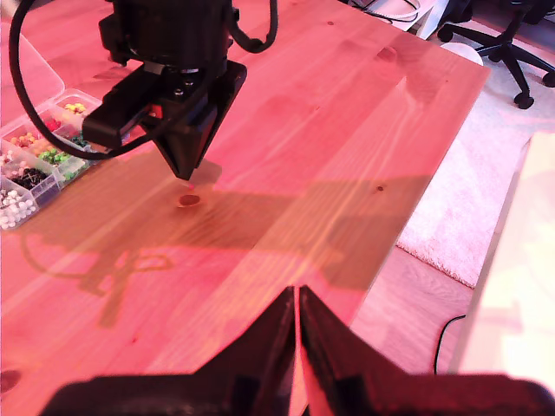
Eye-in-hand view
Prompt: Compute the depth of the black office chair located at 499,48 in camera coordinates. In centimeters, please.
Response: 197.0

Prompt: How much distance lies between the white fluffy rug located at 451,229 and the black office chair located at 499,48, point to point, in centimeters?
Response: 124.5

